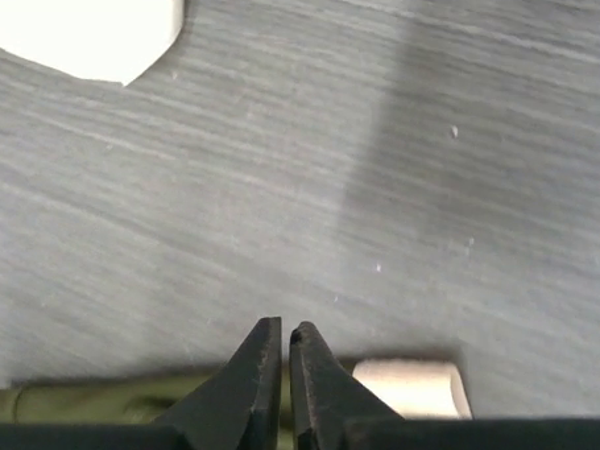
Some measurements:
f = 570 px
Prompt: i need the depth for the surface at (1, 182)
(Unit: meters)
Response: Approximately 0.250 meters.

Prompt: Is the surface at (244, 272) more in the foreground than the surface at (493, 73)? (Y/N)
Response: N.

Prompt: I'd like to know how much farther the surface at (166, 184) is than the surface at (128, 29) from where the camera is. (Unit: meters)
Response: Approximately 0.032 meters.

